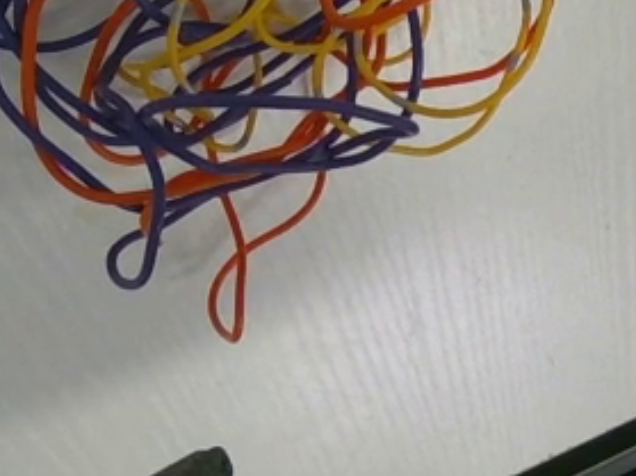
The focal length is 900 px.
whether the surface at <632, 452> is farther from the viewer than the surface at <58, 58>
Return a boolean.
true
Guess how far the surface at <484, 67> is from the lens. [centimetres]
20.9
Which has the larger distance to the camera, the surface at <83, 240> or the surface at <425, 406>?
surface at <425, 406>
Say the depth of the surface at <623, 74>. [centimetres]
22.1
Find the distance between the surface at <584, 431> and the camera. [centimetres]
28.1
